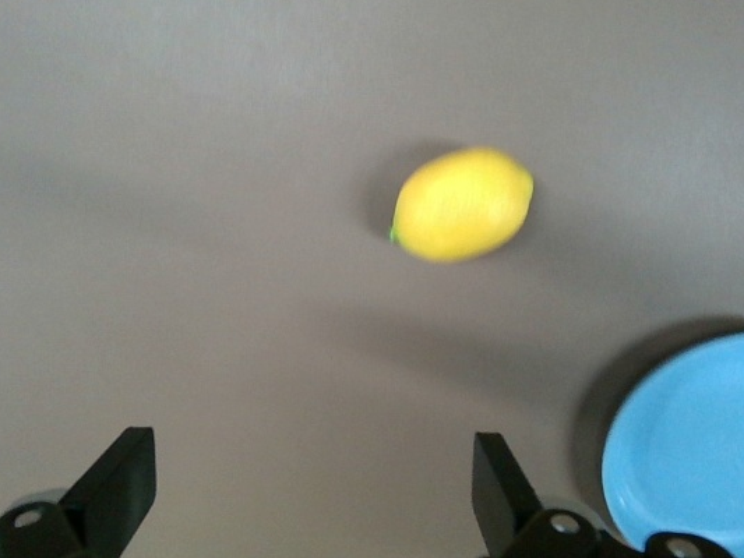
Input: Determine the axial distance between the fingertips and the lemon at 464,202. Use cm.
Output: I'd say 15.6 cm.
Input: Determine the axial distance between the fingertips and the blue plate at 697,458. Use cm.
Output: I'd say 22.2 cm.
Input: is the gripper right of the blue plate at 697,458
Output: No.
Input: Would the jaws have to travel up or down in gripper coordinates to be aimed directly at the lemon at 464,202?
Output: In the end effector's frame, pointing straight at the lemon at 464,202 requires the gripper to move up.
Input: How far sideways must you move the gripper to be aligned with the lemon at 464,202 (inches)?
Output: 3.0 in to the right to line up with the lemon at 464,202.
